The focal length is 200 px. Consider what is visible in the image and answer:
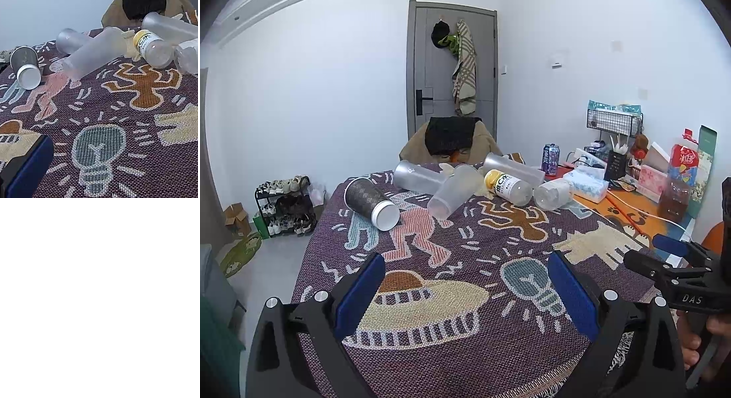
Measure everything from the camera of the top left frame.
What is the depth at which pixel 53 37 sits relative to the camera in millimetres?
2009

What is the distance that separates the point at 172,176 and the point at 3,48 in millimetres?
2383

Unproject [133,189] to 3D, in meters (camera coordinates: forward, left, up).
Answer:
(0.214, -0.036, -0.105)

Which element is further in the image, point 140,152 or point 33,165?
point 140,152

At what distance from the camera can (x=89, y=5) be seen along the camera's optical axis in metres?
1.78

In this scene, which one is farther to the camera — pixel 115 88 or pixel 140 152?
pixel 115 88

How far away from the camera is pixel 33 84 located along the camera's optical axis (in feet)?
1.64

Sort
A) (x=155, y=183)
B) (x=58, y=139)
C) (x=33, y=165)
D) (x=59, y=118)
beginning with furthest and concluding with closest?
(x=59, y=118)
(x=58, y=139)
(x=155, y=183)
(x=33, y=165)

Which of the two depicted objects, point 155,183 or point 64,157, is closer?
point 155,183

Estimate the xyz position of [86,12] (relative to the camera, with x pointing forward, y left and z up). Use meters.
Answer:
(1.828, 0.135, 0.820)

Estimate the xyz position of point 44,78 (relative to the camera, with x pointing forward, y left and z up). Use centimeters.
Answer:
(54.2, 15.0, 5.3)

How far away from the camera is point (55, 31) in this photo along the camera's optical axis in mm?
1970

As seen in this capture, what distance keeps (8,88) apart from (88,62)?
9.97 inches

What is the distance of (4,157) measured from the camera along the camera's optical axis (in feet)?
1.01

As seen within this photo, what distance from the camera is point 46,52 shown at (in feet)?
2.27

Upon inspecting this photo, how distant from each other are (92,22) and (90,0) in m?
0.22

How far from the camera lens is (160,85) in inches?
14.67

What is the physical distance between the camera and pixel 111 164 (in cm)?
25.5

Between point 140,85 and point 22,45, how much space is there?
2.03m

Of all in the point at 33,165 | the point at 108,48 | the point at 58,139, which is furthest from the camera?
the point at 108,48

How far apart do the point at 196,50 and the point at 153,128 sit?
0.18 m

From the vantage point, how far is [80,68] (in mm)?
462

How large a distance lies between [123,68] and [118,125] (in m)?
0.20
